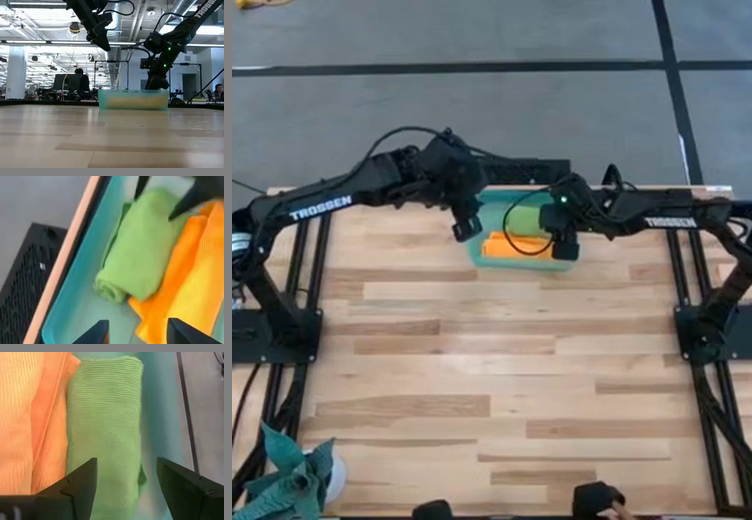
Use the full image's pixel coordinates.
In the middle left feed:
What's the distance from my viewpoint to the point at (12,186)?
approx. 167.4 centimetres
Work out which of the green roll near (139,246) and the point at (96,328) is closer to the camera.
the point at (96,328)
Between the point at (217,195) and the point at (47,252), which is further from where the shot was taken?
the point at (47,252)
How far is the green roll near (139,246) located from the point at (12,186)?
approx. 155.7 centimetres
Quick one: depth of the point at (20,303)?
approx. 66.3 centimetres
i need the depth for the point at (47,319)
approx. 29.8 centimetres
Find the depth of the point at (222,283).
approx. 28.7 centimetres
Between the point at (96,328) and the point at (217,195), how far is it?
approx. 22.9 centimetres
